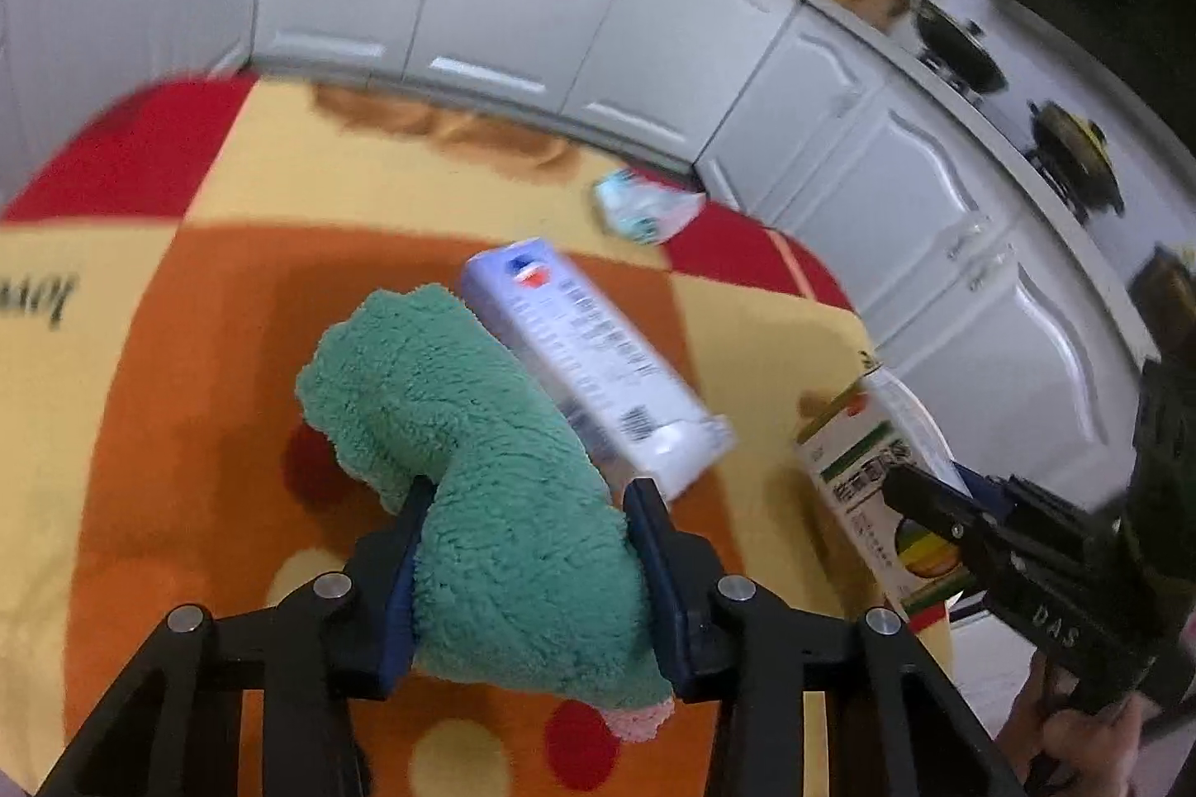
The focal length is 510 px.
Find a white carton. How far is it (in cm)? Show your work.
Position in the image: (638, 421)
Endpoints: (474, 256), (694, 480)
Apparent size = √((694 − 474)² + (480 − 256)²) = 314 px
Actual size ≈ 12.5 cm
Depth = focal length × actual size / apparent size = 510 × 12.5 / 314 = 20.3 cm
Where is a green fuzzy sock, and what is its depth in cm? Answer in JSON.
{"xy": [529, 596], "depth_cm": 8.2}
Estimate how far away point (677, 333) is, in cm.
25.5
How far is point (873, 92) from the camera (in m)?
0.779
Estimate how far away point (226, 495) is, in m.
0.140
